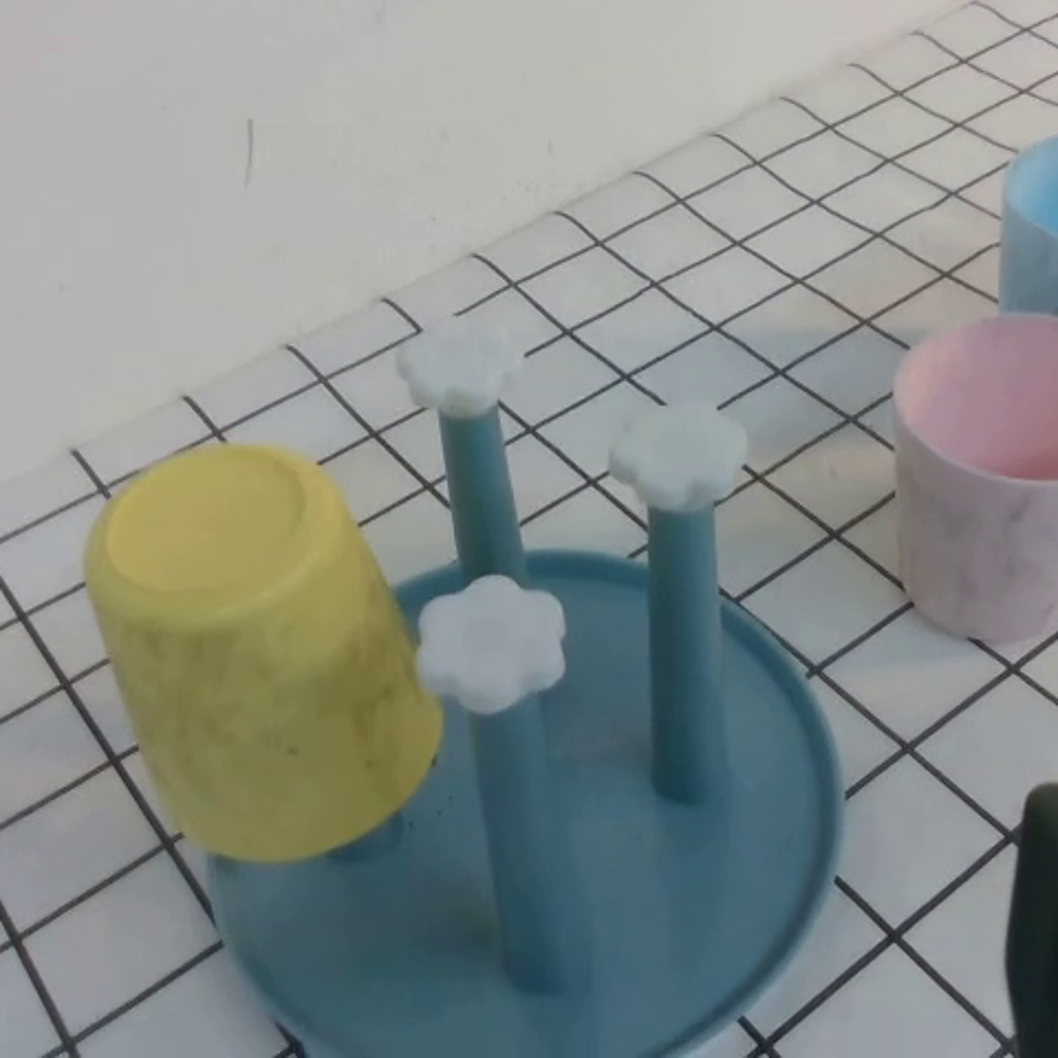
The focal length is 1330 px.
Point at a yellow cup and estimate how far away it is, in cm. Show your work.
Pixel: (285, 721)
Edges: (177, 456), (338, 845)
Size in pixels = sqrt((338 - 177)^2 + (845 - 456)^2) = 421 px
Real size ≈ 10.7 cm
Distance from the camera = focal length * real size / size in pixels = 1330 * 10.7 / 421 = 33.8 cm
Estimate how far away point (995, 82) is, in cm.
71.3
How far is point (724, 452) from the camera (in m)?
0.316
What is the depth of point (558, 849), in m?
0.326
